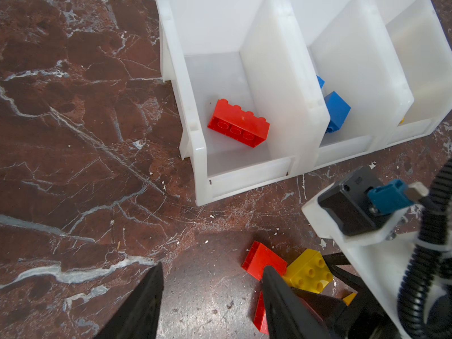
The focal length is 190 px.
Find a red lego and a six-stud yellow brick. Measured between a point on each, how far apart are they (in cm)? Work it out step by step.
Red lego: pixel (234, 123), depth ≈ 20.4 cm
Six-stud yellow brick: pixel (308, 276), depth ≈ 20.8 cm
Gap in the image plane ≈ 17.5 cm
Depth gap = 20.8 - 20.4 = 0.4 cm
Straight-line distance = √(gap in the image plane² + depth gap²) = √(17.5² + 0.4²) = 17.5 cm
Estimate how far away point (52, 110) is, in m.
0.194
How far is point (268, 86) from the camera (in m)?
0.217
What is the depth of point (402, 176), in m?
0.297
